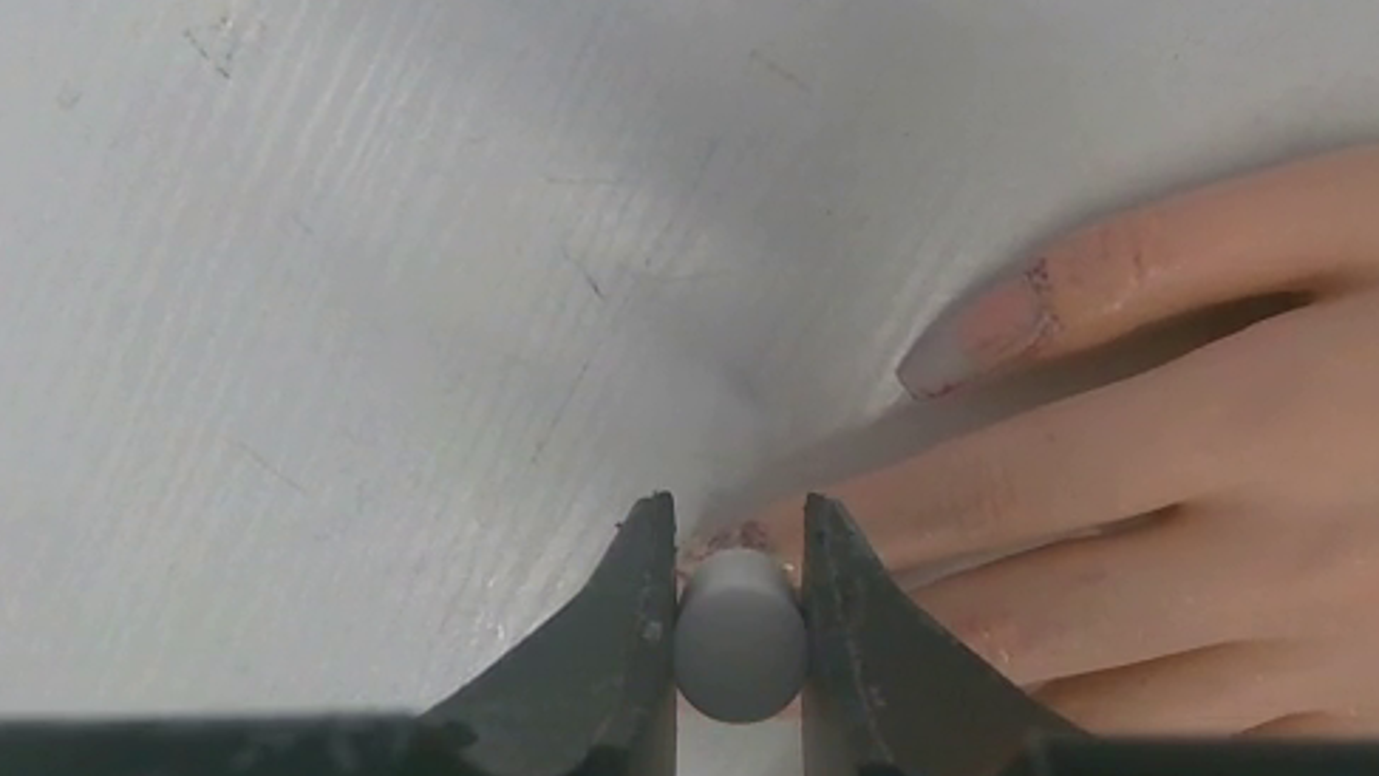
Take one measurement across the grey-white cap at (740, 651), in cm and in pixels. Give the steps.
True size: about 1.9 cm
Endpoints: (740, 550), (740, 720)
Size in the image = 720 - 550 = 170 px
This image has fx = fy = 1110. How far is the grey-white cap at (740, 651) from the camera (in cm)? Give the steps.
Depth = focal length * true size / size in the image = 1110 * 1.9 / 170 = 12.4 cm
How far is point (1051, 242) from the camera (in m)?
0.164
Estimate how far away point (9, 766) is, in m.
0.034
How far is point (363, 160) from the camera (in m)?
0.169
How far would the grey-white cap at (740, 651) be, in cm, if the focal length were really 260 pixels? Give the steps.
Depth = focal length * true size / size in the image = 260 * 1.9 / 170 = 2.9 cm
